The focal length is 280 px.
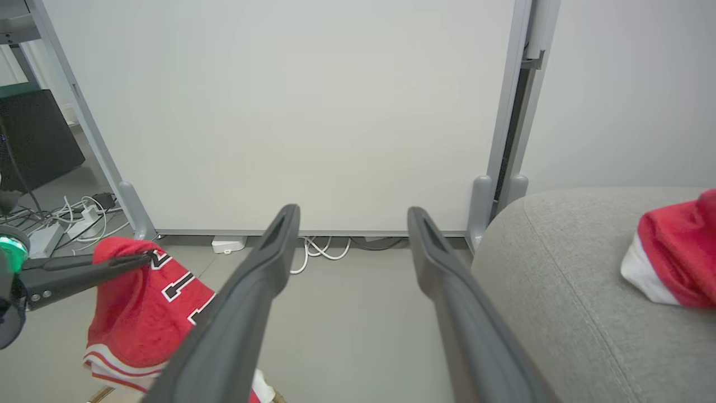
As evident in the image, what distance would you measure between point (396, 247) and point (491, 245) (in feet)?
1.437

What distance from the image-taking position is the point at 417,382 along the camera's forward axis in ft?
1.604

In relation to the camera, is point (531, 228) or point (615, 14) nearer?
point (531, 228)

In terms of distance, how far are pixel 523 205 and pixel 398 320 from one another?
0.374 meters

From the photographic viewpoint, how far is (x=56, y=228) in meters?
0.985

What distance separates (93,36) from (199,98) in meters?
0.258

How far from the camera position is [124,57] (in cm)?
57.8

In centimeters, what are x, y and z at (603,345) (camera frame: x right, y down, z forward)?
(18.3, 10.7, 19.1)

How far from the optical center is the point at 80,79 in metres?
0.614

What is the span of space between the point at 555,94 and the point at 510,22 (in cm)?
17.0

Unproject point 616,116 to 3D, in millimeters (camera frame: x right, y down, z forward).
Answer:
(537, -174, 537)

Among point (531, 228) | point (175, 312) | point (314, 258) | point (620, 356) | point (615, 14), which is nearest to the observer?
point (620, 356)

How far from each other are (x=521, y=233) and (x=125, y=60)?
83.0cm

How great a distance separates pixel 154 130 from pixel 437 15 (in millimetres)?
687

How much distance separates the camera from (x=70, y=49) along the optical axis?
0.580 m

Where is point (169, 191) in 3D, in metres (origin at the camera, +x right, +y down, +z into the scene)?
(-0.517, -0.026, 0.757)

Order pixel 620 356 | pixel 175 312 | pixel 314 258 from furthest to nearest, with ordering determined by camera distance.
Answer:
pixel 314 258, pixel 175 312, pixel 620 356

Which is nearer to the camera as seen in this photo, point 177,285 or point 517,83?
point 177,285

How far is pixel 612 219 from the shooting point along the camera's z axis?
0.932 ft

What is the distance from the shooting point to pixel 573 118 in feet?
1.811

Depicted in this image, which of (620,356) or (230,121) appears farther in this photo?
(230,121)

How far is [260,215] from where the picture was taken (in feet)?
2.510

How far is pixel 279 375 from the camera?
518mm
